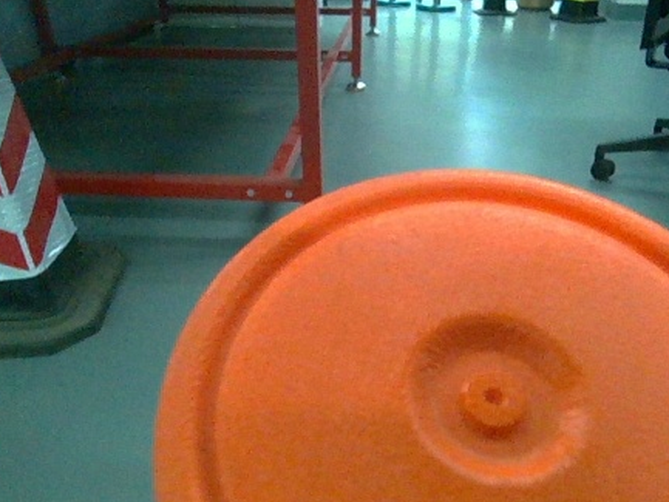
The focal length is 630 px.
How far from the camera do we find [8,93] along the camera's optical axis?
1055 millimetres

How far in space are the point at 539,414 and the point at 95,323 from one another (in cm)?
111.1

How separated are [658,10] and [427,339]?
1813 millimetres

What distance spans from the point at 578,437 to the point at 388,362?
0.025 m

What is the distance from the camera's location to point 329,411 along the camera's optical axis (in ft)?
0.254

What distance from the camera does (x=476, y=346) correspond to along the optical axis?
0.080 m

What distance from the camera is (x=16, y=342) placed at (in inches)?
40.60

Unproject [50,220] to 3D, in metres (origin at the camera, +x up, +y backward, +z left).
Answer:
(0.054, -1.122, 0.503)

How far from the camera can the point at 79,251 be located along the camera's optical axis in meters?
1.253

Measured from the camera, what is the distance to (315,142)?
1.251m

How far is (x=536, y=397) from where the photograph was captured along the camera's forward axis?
0.248 feet

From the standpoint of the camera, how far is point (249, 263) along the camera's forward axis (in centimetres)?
8.3

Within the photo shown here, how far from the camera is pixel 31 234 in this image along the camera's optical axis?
1.059 meters

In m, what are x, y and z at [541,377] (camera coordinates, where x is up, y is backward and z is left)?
(-0.016, -0.077, -0.026)

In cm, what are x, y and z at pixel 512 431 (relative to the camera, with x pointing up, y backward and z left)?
(-2.2, -7.3, -2.1)
